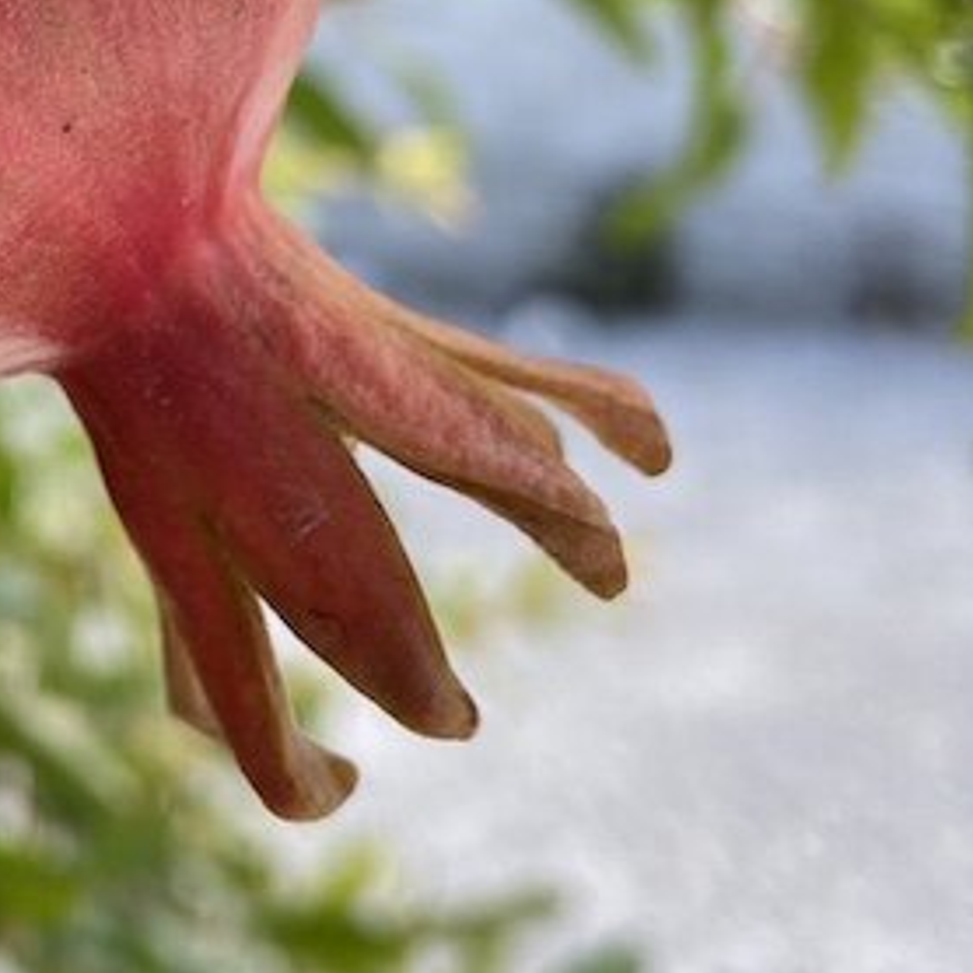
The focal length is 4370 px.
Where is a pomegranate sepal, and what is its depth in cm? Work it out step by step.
Position in the image: (299, 502)
Opposite edges: (187, 264), (474, 726)
Apparent size = √((474 − 187)² + (726 − 264)²) = 544 px
Actual size ≈ 3.8 cm
Distance from the camera = focal length × actual size ÷ apparent size = 4370 × 3.8 ÷ 544 = 30.5 cm
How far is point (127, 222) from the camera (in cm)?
29.1
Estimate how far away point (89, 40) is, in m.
0.279
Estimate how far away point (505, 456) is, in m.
0.298
